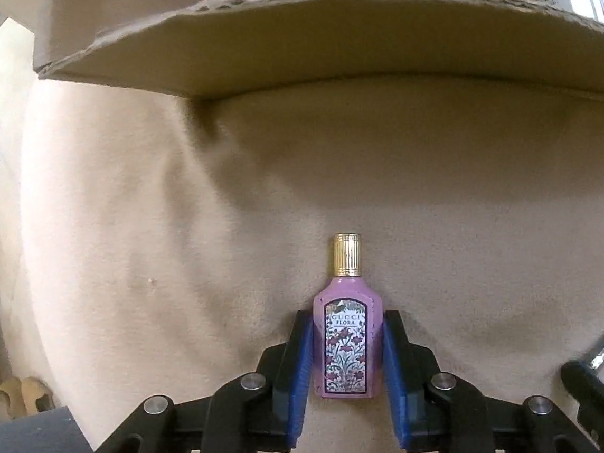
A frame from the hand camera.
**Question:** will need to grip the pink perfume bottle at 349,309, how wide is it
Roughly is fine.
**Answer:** 2 cm or so.

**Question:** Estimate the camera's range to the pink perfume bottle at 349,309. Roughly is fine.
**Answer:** The camera is 11 cm from the pink perfume bottle at 349,309.

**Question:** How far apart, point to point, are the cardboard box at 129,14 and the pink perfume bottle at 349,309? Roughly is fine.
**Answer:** 19 cm

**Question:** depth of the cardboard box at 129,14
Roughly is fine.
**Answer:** The camera is 12 cm from the cardboard box at 129,14.

